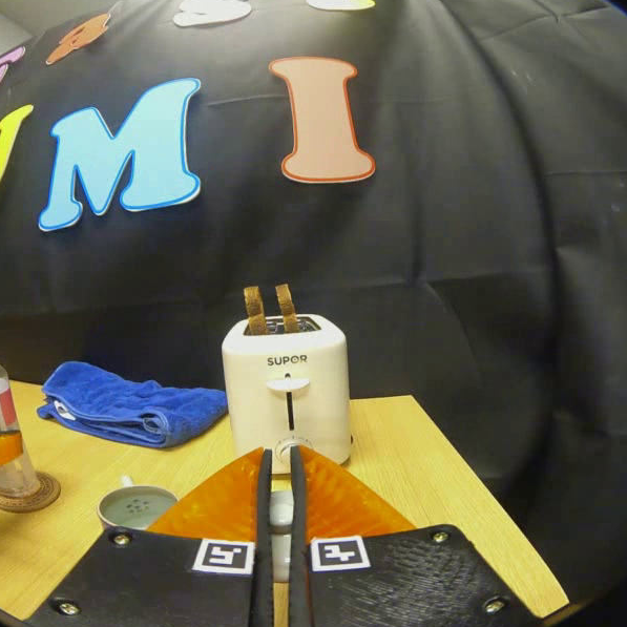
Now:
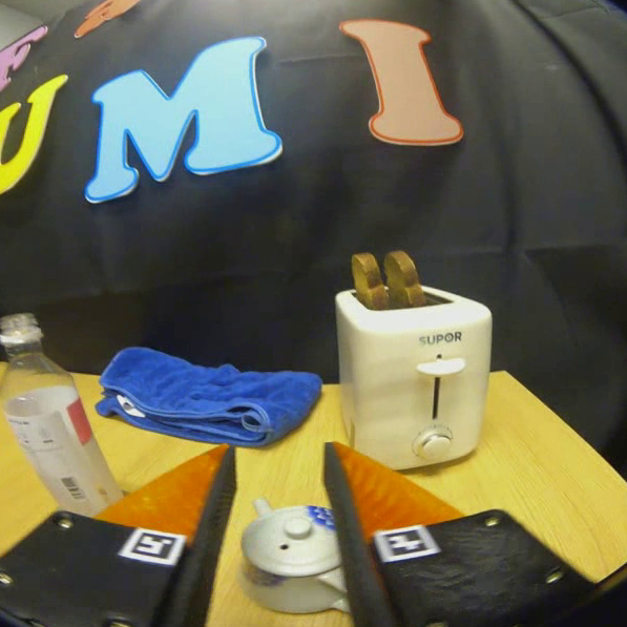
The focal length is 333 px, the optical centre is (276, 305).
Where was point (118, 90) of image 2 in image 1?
[72, 126]
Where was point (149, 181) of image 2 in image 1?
[90, 214]
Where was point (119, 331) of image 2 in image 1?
[62, 347]
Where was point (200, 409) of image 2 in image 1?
[118, 414]
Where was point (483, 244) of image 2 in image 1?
[386, 274]
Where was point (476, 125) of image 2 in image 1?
[391, 158]
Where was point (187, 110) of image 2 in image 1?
[126, 150]
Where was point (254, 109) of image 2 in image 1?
[181, 152]
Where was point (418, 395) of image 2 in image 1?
[273, 409]
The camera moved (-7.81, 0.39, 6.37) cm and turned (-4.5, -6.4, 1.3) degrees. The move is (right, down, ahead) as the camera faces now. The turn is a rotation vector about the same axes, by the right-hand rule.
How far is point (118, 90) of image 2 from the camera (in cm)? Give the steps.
Same point in image 1: (72, 126)
Lens distortion: too large to triangulate
Estimated depth: about 46.1 cm
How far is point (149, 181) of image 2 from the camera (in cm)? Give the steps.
Same point in image 1: (90, 214)
Lens distortion: too large to triangulate
Estimated depth: about 47.8 cm
